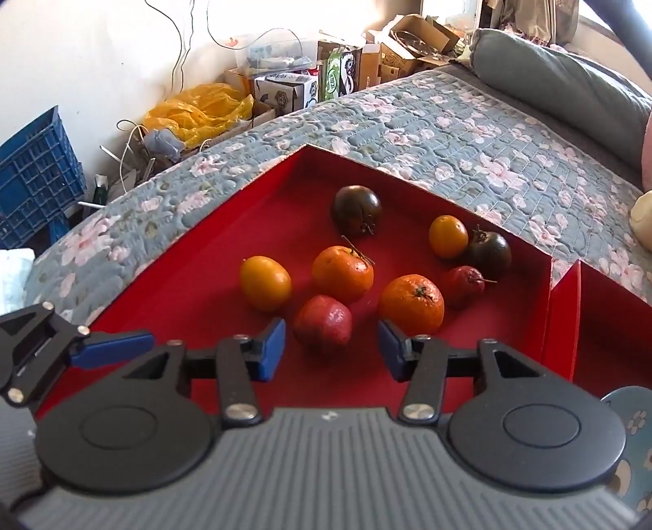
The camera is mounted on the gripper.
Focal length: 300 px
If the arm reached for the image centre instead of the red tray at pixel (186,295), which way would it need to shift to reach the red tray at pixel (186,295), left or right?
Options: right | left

left

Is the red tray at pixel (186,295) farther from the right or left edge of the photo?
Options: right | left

right

